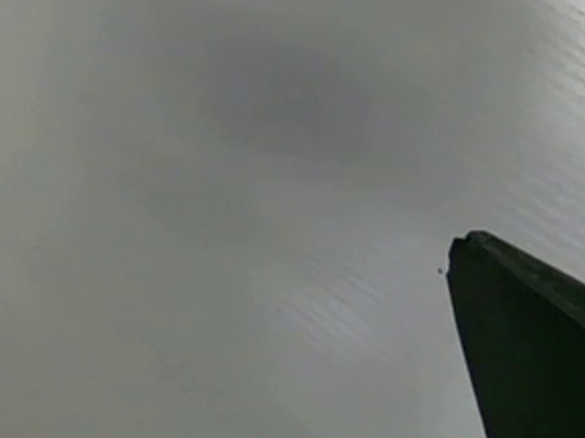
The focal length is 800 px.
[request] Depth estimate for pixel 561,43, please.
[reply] 29 cm.
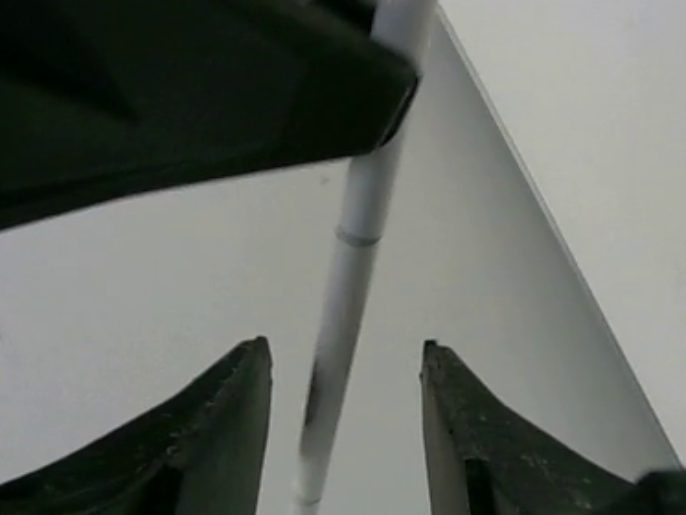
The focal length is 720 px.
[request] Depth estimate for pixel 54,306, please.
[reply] 59 cm.
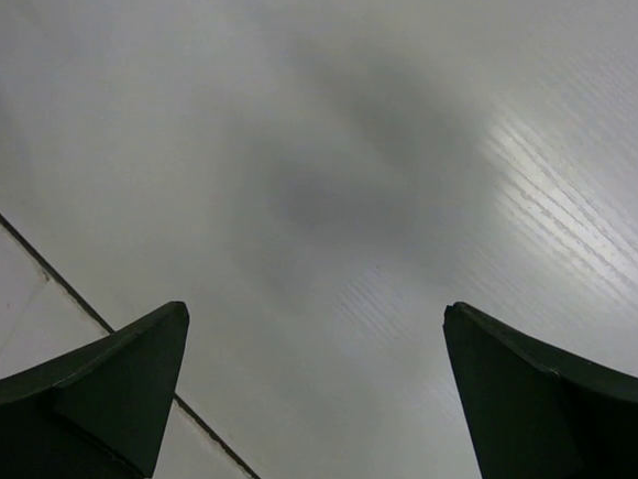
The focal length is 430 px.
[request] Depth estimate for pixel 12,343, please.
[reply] 39 cm.
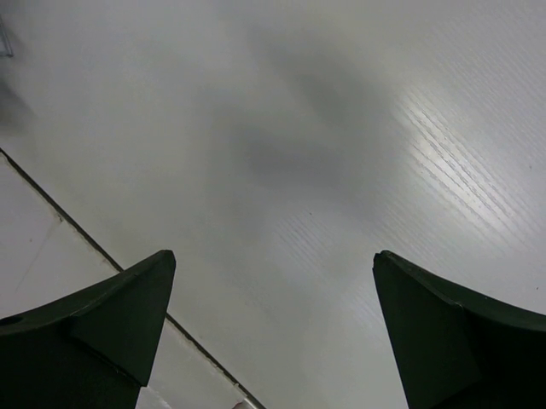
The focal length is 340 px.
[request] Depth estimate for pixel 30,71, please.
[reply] 33 cm.
